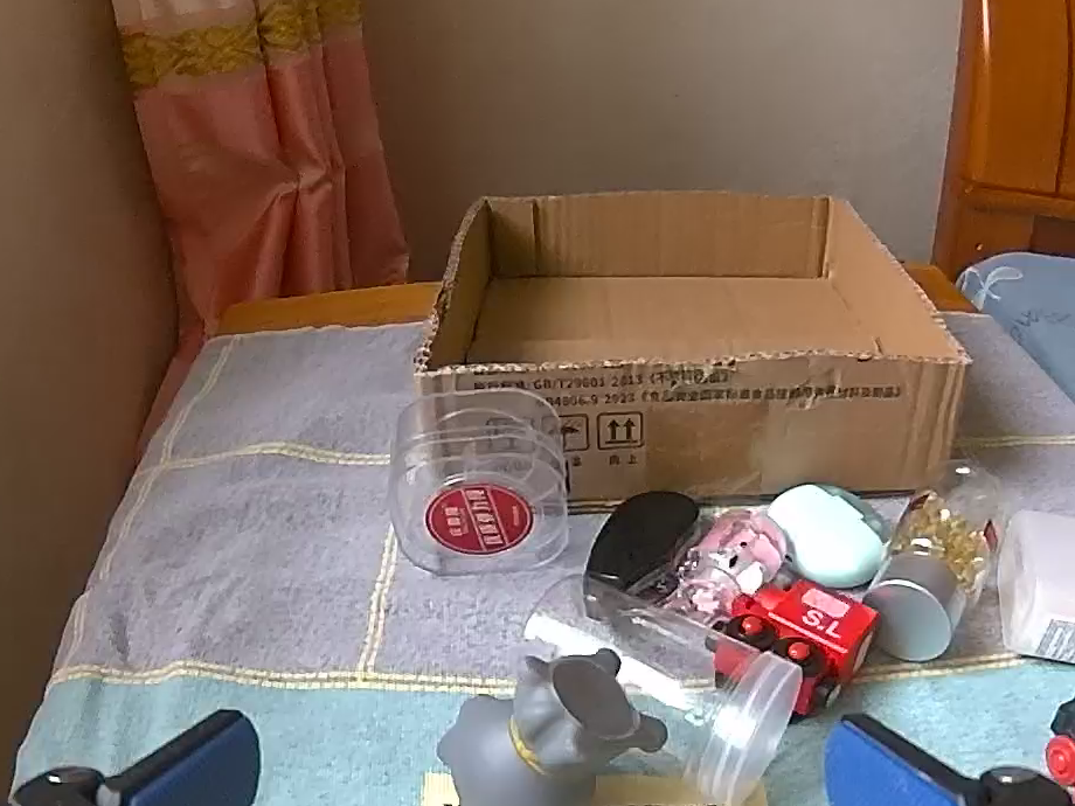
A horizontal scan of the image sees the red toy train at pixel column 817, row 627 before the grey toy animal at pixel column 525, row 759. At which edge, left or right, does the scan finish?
Left.
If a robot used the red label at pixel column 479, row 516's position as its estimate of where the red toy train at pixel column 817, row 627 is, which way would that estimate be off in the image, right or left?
Left.
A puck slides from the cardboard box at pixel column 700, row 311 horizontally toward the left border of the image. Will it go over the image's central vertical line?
Yes.
